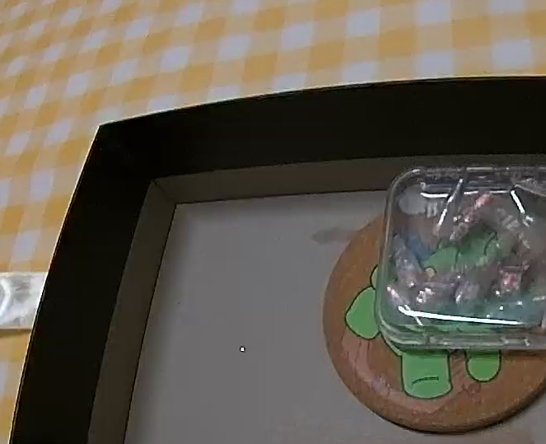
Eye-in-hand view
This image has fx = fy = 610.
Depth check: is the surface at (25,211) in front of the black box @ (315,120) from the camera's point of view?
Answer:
nope
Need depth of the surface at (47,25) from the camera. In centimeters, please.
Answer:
Roughly 45.2 centimeters from the viewpoint.
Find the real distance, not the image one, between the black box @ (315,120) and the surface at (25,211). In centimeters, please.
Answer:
Straight line: 21.0 centimeters.
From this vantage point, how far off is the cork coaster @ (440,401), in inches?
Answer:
The cork coaster @ (440,401) sits about 8.0 inches away.
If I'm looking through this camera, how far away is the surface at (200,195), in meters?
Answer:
Depth: 0.294 meters.
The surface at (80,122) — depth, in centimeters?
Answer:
Close to 37.3 centimeters.
